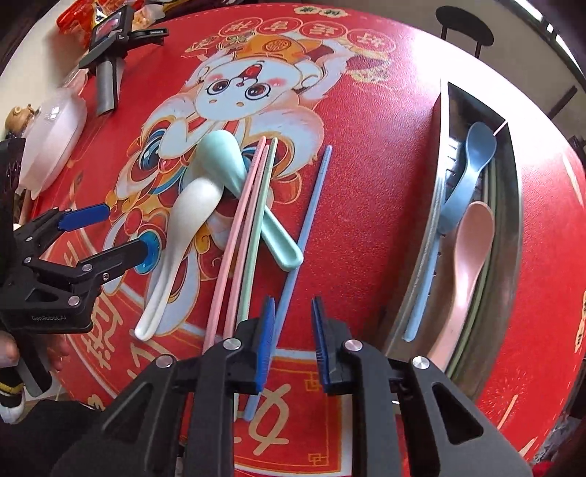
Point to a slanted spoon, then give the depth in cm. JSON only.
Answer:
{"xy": [223, 161], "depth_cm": 16.2}

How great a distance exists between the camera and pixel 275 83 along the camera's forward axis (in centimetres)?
19.7

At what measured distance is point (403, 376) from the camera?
0.065 metres

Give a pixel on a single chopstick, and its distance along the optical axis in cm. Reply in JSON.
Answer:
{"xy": [311, 208], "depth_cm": 16.0}

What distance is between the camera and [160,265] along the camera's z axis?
168 mm

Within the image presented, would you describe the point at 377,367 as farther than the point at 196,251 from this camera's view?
No

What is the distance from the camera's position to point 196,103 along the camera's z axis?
0.663 ft

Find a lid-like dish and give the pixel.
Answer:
[51, 135]

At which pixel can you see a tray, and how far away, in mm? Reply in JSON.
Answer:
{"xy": [437, 191], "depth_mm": 118}

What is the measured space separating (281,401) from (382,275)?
0.121 meters

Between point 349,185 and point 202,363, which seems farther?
point 349,185

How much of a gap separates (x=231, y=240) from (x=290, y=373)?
10.5 cm

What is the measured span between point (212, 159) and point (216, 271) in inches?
3.48

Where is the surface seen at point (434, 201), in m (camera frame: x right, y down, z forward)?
(0.088, -0.026, 0.117)

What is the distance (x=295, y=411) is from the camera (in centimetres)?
13.6

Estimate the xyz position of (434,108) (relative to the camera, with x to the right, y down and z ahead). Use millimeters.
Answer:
(151, -143, 170)

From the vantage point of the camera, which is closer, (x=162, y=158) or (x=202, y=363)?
(x=202, y=363)

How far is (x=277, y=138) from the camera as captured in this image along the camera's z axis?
0.593ft

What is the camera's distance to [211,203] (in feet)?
0.531

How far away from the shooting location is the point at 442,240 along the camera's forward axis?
15.1 centimetres

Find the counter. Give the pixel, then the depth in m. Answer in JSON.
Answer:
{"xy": [366, 219], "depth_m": 0.160}

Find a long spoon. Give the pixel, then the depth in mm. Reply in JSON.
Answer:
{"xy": [190, 205], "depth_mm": 156}

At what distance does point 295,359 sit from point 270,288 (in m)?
0.055
